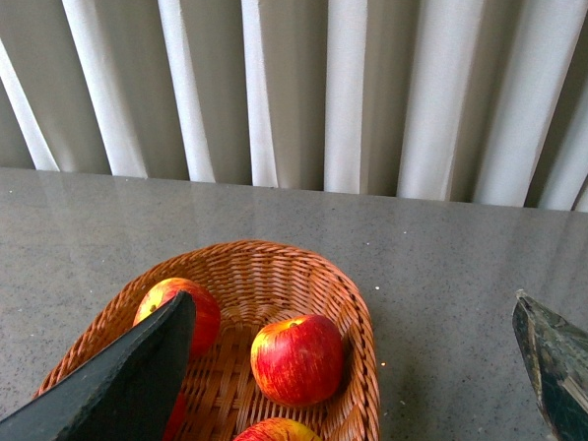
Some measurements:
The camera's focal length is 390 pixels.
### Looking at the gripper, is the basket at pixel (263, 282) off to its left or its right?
left

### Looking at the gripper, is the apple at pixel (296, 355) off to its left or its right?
left

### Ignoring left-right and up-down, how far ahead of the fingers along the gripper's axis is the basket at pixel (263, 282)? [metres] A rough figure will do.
0.27m

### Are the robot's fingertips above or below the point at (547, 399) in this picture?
above

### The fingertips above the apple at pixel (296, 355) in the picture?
yes

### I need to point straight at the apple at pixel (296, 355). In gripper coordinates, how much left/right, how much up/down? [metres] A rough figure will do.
left: 0.02m, then down: 0.16m

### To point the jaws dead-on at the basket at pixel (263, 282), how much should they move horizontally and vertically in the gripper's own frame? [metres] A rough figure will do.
left: 0.06m, then down: 0.20m

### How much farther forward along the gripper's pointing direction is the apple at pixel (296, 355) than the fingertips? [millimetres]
121mm

